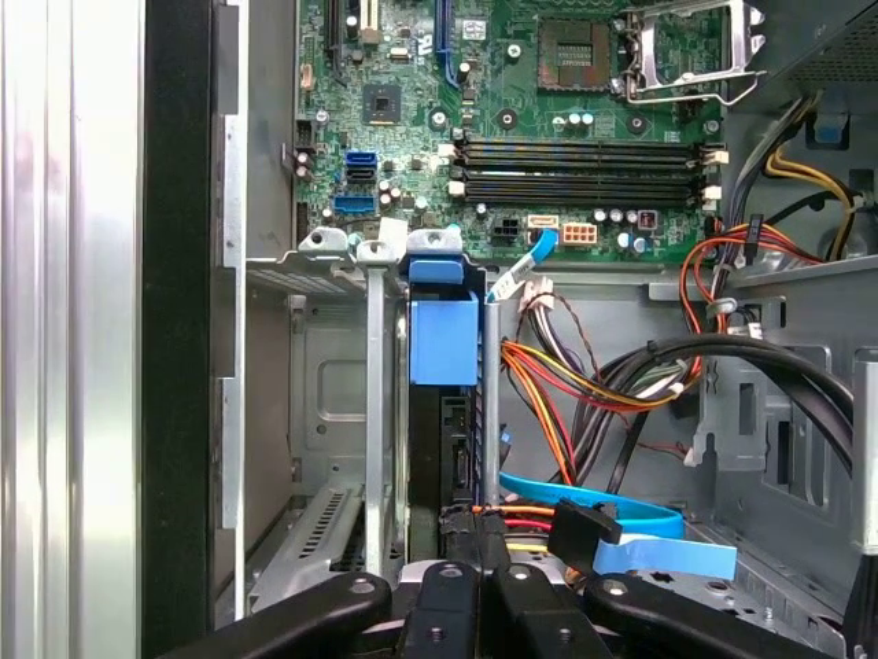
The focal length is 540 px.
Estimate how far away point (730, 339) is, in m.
0.246
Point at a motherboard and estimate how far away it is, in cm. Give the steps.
Pixel: (473, 116)
Endpoints: (297, 129), (721, 132)
Apparent span = √((721 − 297)² + (132 − 129)²) = 424 px
True span ≈ 24.2 cm
Distance = focal length × true span ÷ apparent span = 540 × 24.2 ÷ 424 = 30.8 cm
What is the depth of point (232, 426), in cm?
15.7
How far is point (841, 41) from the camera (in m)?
0.245
